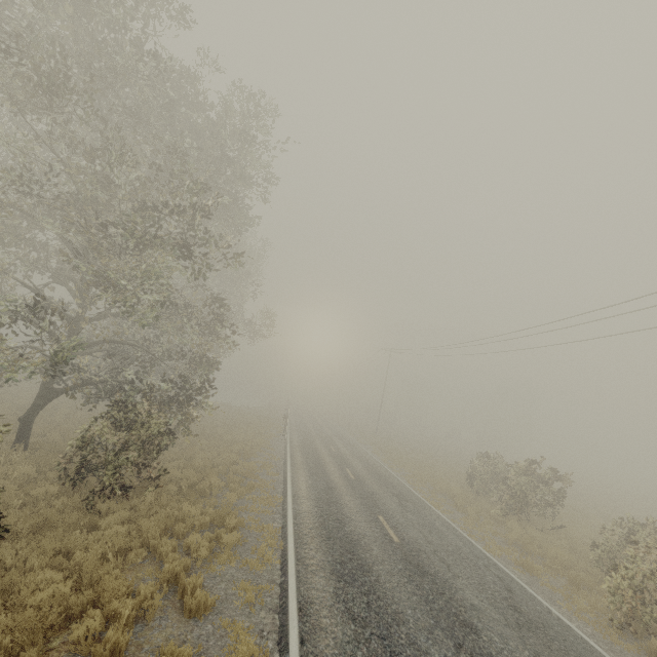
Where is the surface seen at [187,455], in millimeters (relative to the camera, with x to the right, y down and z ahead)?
(-7023, 6308, 16344)

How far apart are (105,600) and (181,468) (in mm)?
8993

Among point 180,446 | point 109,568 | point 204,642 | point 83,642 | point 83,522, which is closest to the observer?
point 83,642

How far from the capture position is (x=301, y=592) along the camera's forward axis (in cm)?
747

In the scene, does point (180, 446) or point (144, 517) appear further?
point (180, 446)

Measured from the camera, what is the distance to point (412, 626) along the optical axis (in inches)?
272

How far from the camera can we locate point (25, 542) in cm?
741

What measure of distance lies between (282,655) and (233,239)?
1776cm

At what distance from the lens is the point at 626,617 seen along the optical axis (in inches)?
344

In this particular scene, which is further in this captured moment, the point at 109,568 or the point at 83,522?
the point at 83,522

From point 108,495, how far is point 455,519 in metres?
14.4

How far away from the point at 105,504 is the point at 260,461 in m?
10.0

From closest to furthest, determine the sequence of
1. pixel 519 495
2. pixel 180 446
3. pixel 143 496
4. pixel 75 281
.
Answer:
pixel 143 496
pixel 75 281
pixel 519 495
pixel 180 446

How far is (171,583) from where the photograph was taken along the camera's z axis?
23.4 ft

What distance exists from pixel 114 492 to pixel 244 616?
5.21m

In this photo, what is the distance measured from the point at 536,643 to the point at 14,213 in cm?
2333

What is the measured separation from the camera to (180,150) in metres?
11.5

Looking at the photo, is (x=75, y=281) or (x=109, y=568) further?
(x=75, y=281)

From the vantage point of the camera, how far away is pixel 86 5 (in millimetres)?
10070

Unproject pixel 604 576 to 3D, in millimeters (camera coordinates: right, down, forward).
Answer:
(9807, 8820, 11688)

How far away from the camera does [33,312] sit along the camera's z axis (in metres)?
8.71

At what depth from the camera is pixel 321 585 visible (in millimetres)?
7844

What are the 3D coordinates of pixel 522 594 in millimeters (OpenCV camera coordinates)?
(5513, 7590, 9359)
